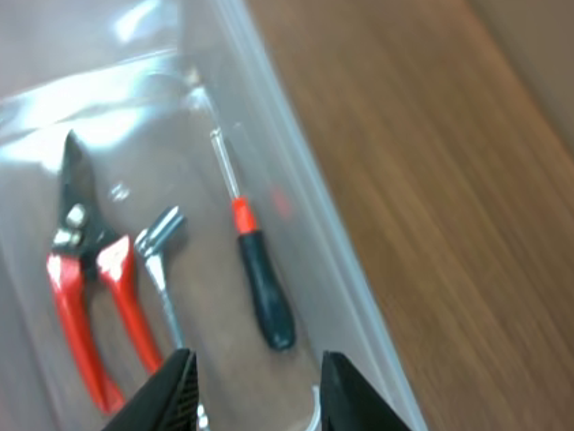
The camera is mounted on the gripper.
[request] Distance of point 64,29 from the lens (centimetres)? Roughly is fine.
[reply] about 30cm
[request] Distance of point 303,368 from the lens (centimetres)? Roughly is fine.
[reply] about 29cm
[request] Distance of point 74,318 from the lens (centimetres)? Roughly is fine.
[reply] about 25cm
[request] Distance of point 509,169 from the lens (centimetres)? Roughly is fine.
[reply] about 36cm
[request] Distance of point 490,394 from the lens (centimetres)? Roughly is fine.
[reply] about 32cm
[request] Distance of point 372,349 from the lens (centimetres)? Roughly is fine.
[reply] about 30cm
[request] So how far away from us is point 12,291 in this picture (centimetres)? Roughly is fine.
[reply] about 26cm
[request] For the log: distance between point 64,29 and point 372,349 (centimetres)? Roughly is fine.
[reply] about 31cm
